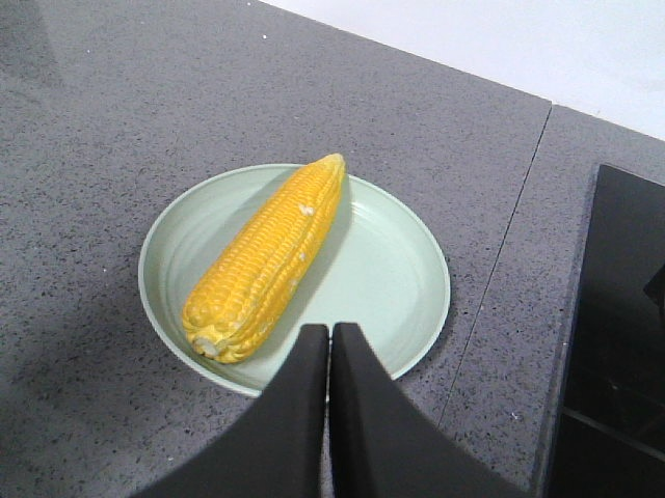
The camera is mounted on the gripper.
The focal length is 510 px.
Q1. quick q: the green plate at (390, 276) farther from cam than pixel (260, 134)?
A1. No.

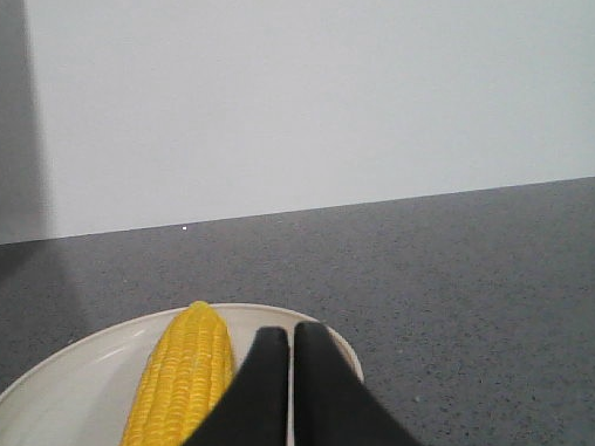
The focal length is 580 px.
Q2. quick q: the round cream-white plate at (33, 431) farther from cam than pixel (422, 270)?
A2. No.

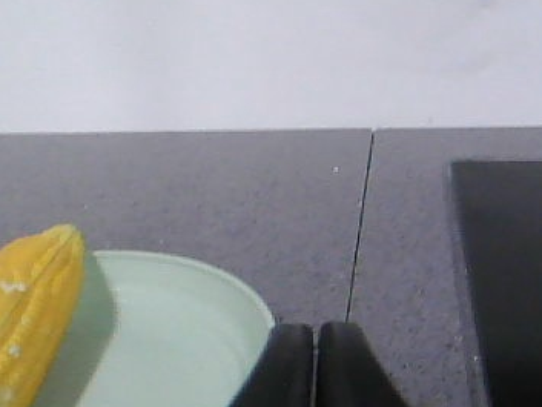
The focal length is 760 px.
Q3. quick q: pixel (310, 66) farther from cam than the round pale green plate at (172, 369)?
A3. Yes.

